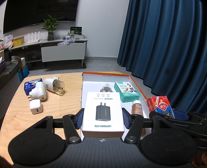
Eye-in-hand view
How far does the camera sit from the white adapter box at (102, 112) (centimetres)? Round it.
13 centimetres
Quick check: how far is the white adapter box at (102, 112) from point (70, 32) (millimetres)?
1628 millimetres
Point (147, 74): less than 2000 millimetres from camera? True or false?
True
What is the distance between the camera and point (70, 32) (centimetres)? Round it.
134 centimetres
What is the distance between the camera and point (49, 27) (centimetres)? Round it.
105 centimetres
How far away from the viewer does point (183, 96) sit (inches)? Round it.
29 inches
